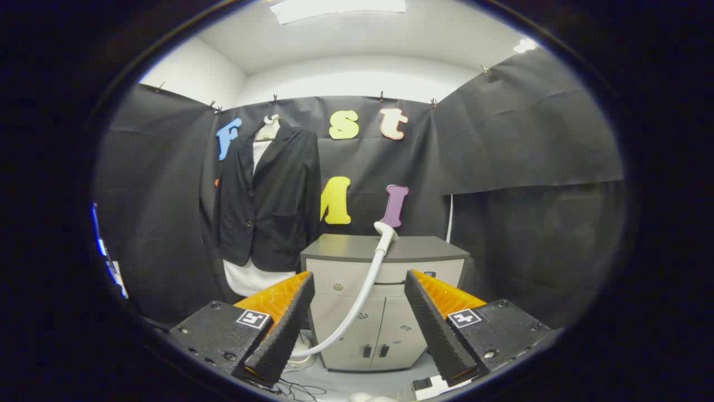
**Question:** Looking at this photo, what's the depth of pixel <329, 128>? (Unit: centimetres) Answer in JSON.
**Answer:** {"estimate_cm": 106.2}

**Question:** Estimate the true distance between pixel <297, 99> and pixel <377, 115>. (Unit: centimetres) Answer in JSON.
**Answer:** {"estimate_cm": 59.4}

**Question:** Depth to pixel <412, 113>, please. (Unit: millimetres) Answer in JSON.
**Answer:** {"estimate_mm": 1049}

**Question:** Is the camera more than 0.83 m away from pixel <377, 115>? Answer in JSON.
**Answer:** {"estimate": true}

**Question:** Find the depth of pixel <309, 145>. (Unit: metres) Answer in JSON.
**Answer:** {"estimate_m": 0.698}

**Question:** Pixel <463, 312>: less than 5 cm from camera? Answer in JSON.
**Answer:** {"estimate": false}

